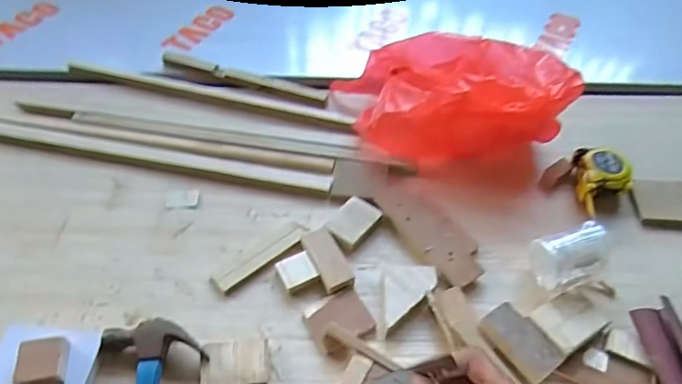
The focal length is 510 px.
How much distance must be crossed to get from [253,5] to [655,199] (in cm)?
175.0

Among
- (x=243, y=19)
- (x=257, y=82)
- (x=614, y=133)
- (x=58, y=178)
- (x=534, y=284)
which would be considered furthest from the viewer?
(x=243, y=19)

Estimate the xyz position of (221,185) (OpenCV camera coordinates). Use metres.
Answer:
(-0.161, -0.009, 0.691)

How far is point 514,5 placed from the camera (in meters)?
1.99

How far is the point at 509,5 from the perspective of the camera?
1.99 metres

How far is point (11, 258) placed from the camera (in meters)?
0.61

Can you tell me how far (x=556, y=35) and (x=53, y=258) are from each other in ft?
2.80

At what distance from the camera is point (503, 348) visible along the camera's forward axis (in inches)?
20.83

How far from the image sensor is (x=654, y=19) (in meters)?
0.96

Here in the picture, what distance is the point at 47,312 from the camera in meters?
0.57

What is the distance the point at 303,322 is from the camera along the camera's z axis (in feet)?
1.86

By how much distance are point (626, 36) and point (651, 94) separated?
124mm

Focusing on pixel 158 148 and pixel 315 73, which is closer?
pixel 158 148

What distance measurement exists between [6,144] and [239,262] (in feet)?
1.32

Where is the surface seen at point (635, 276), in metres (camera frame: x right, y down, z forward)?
(0.363, 0.104, 0.632)

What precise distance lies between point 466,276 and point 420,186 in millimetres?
140

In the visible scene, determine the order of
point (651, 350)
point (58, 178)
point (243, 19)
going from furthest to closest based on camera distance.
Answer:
1. point (243, 19)
2. point (58, 178)
3. point (651, 350)

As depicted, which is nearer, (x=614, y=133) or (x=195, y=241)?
(x=195, y=241)

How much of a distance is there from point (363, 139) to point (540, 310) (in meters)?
0.32

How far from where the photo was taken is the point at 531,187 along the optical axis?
700 mm

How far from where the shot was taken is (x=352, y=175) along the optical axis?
0.69 metres

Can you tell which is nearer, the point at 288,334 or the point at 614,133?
the point at 288,334

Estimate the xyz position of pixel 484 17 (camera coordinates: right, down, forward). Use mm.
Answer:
(580, -701, 2065)
